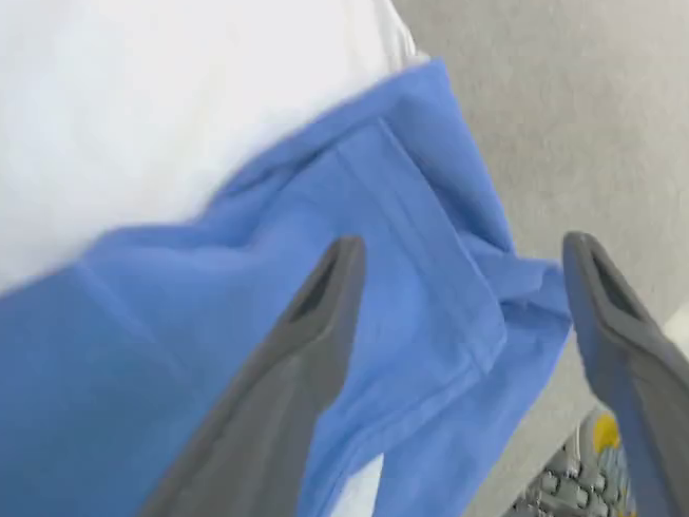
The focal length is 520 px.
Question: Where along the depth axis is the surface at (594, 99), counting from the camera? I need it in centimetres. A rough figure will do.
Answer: 31 centimetres

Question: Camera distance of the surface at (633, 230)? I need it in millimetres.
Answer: 309 millimetres

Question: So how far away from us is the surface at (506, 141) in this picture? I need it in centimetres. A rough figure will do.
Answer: 27 centimetres

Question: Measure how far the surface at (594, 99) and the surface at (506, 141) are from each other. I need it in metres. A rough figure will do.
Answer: 0.09 metres

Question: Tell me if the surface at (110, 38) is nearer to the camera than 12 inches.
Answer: Yes

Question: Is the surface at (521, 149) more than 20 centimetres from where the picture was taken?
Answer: Yes

